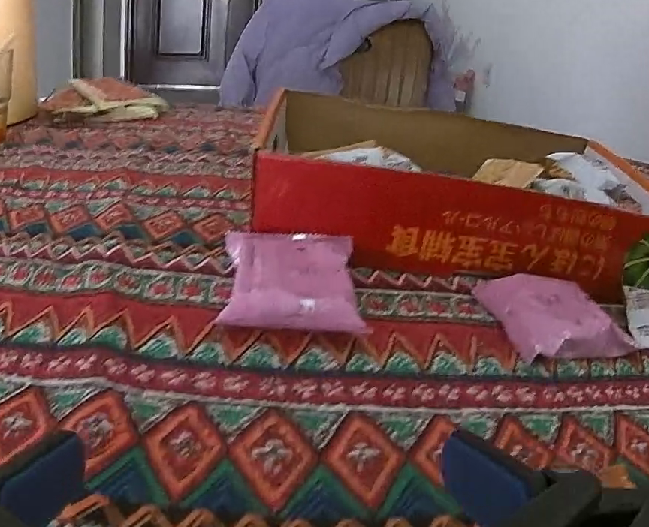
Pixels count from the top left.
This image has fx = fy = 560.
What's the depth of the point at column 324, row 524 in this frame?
The point at column 324, row 524 sits about 182 millimetres away.
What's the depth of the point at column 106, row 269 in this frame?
The point at column 106, row 269 sits about 310 millimetres away.
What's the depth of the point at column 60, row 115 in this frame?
The point at column 60, row 115 sits about 617 millimetres away.
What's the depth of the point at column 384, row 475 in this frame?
The point at column 384, row 475 sits about 205 millimetres away.
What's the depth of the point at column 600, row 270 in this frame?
The point at column 600, row 270 sits about 355 millimetres away.
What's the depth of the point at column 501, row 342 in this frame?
The point at column 501, row 342 sits about 301 millimetres away.
